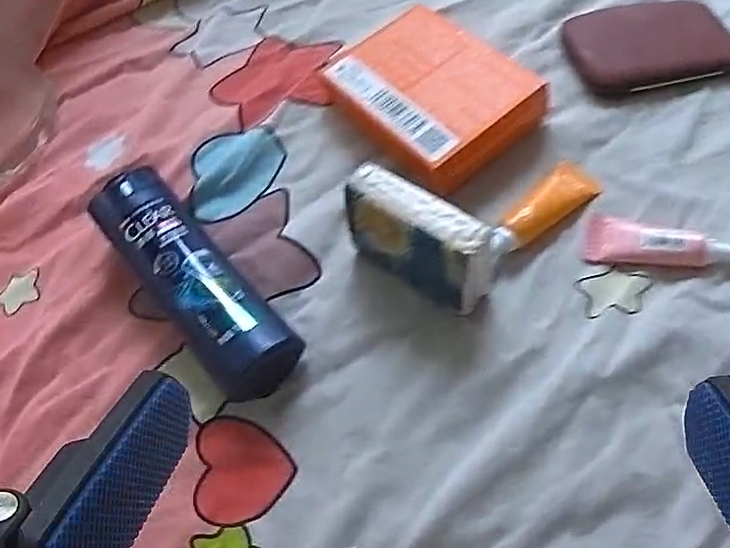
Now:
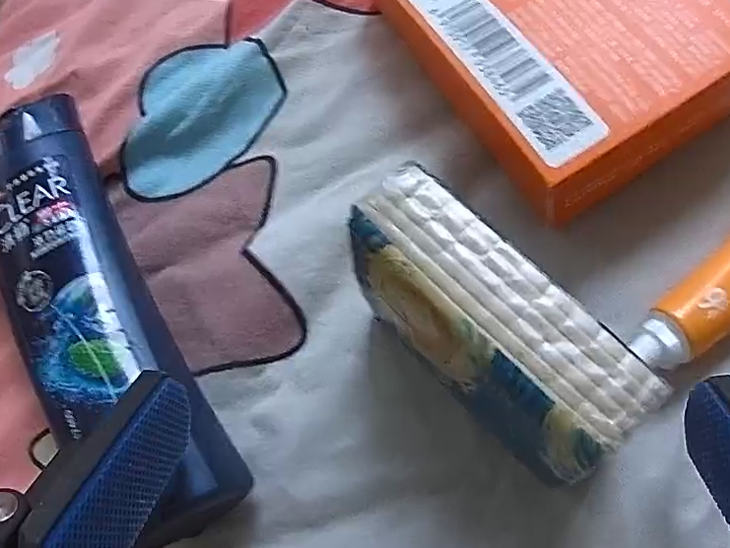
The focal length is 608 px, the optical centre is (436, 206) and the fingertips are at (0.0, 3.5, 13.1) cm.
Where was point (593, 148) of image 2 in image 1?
[451, 150]
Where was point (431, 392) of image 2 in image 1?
[392, 285]
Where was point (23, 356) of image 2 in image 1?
[160, 305]
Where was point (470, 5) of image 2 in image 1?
[383, 92]
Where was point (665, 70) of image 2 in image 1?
[485, 109]
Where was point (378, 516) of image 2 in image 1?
[375, 353]
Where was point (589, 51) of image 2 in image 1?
[446, 105]
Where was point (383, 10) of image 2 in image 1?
[335, 101]
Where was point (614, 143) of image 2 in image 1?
[460, 147]
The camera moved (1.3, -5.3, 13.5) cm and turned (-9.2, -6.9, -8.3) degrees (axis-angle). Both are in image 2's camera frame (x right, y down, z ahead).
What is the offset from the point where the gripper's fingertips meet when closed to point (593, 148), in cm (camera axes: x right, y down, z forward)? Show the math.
In image 1: (451, 150)
Lens distortion: small
Corrected for the turn = (451, 150) rotated by (9.2, 6.9, 8.3) degrees = (542, 57)
Parallax in y = 57 - 148 = -91 px
Pixels from centre = 57 - 206 = -149 px
Depth = (focal length · move down - pixels from centre · move ahead) / parallax = (608 · (-5.3) - (-149) · 13.5) / (-91) = (-3222.4 - (-2011.5)) / (-91) = -1210.9 / (-91) = 13.3 cm
Right of the camera = (x - centre x) · depth / focal length = (593 - 436) · 13.3 / 608 = 3.4 cm
Down from the camera = (y - centre y) · depth / focal length = (148 - 206) · 13.3 / 608 = -1.3 cm
Offset = (right, down, depth) - fingertips = (3.4, -1.3, 13.3) - (0.0, 3.5, 13.1) = (3.4, -4.8, 0.2) cm
Between the fingers? no
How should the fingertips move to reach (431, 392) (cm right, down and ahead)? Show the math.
In image 1: (392, 285)
Lens distortion: small
Corrected for the turn = (392, 285) rotated by (9.2, 6.9, 8.3) degrees = (461, 185)
Parallax in y = 185 - 392 = -207 px
Pixels from centre = 185 - 206 = -21 px
Depth = (focal length · move down - pixels from centre · move ahead) / parallax = (608 · (-5.3) - (-21) · 13.5) / (-207) = (-3222.4 - (-283.5)) / (-207) = -2938.9 / (-207) = 14.2 cm
Right of the camera ≈ -0.1 cm
Down from the camera ≈ 4.5 cm
Offset = (right, down, depth) - fingertips = (-0.1, 4.5, 14.2) - (0.0, 3.5, 13.1) = (-0.1, 1.0, 1.1) cm
Between the fingers? maybe
